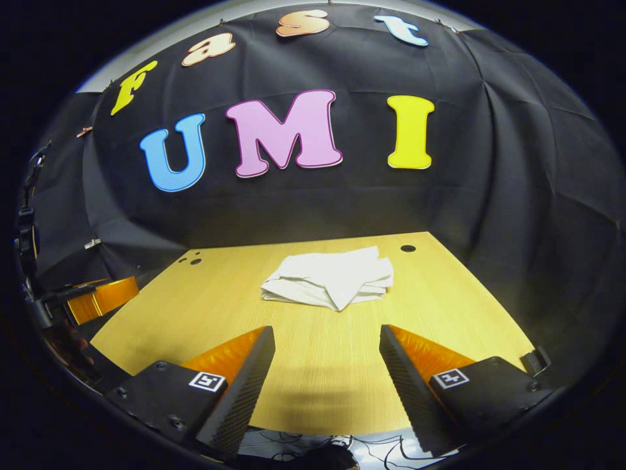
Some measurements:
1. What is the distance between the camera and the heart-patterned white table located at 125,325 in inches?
not in view
2. Find the table. Give the pixel, then the depth in inches.
441,307, 15.6 in
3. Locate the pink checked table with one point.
no pink checked table in view
